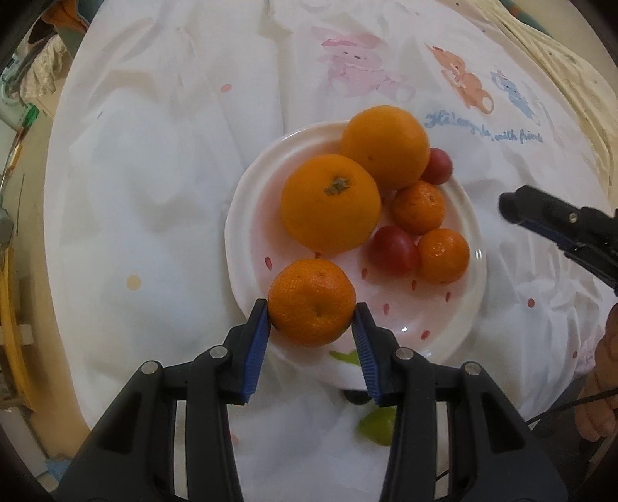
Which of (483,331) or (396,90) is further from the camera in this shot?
(396,90)

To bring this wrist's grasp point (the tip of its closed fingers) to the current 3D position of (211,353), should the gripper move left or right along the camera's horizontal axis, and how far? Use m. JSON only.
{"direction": "left", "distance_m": 0.035}

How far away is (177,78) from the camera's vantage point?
0.537ft

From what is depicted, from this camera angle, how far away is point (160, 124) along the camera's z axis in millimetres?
154

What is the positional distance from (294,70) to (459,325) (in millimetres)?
266

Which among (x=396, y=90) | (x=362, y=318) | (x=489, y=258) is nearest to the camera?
(x=362, y=318)

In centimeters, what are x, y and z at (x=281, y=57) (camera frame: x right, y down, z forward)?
(-3.0, -19.5, 18.5)

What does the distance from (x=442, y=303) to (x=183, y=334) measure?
18.8cm

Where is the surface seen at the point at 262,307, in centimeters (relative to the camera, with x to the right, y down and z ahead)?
(-2.3, 2.8, 10.9)

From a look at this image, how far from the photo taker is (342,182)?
0.12 meters

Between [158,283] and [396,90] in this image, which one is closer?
[158,283]

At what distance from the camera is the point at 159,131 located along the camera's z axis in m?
0.15

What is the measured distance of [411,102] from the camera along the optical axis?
20.1 cm

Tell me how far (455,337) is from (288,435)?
139 mm

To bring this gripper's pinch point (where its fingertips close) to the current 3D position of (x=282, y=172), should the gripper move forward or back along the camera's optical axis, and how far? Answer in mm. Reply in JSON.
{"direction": "forward", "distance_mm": 28}

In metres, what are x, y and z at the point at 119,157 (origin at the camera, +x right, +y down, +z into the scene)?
(-0.156, -0.074, 0.137)

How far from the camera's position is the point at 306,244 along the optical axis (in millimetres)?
148

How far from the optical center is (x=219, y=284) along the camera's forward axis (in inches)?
5.54

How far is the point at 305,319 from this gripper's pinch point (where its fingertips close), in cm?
2.8

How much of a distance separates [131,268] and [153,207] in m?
0.04

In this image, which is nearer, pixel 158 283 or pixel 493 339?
pixel 158 283

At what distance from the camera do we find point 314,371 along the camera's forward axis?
0.12m

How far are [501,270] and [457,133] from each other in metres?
0.14

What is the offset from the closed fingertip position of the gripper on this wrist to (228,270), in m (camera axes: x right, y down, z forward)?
(-0.047, -0.022, 0.000)

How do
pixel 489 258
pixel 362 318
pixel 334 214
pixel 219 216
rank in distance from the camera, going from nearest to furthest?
pixel 362 318
pixel 334 214
pixel 219 216
pixel 489 258

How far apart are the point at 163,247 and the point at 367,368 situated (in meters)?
0.14

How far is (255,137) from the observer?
0.541ft
